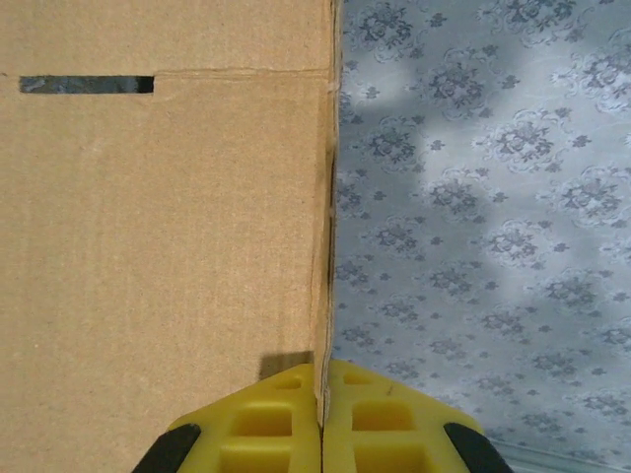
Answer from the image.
Camera-to-pixel (234,287) range?
1. 9.0 in
2. 4.3 in
2
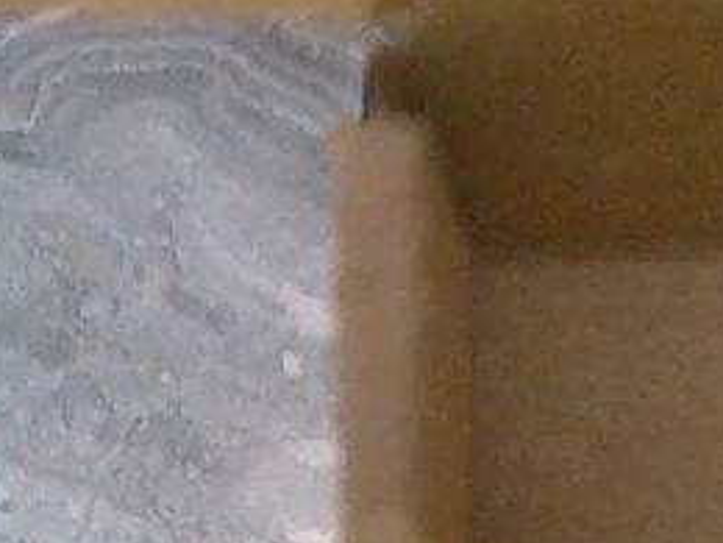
Camera-to-pixel (646,382) range?
1. 4.1 in
2. 2.2 in
1
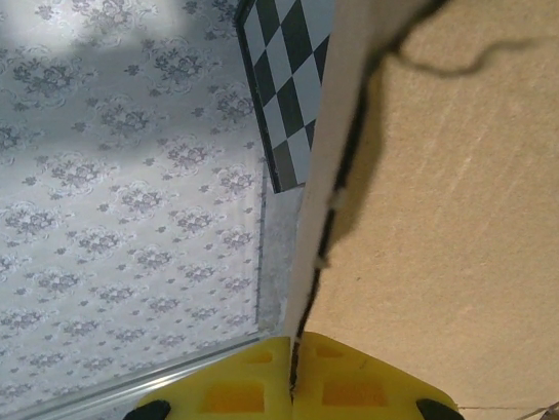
Camera-to-pixel (103,4) range?
1. 4.0 in
2. 7.6 in
3. 14.5 in
4. 2.1 in
3
